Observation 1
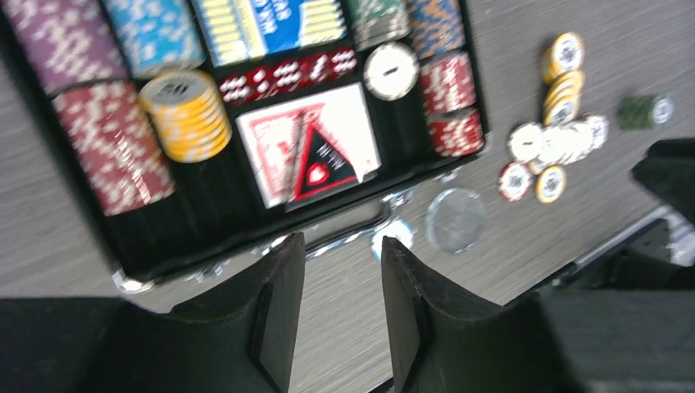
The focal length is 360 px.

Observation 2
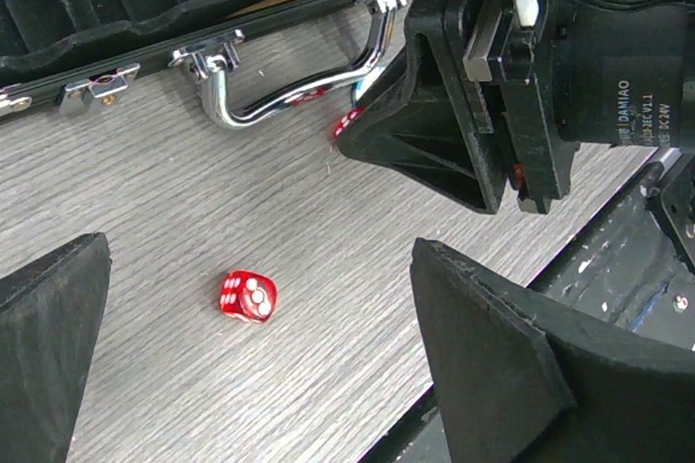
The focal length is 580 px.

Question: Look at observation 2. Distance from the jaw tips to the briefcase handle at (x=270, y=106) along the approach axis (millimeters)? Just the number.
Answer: 111

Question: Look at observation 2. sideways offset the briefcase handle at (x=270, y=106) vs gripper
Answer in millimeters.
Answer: right by 4

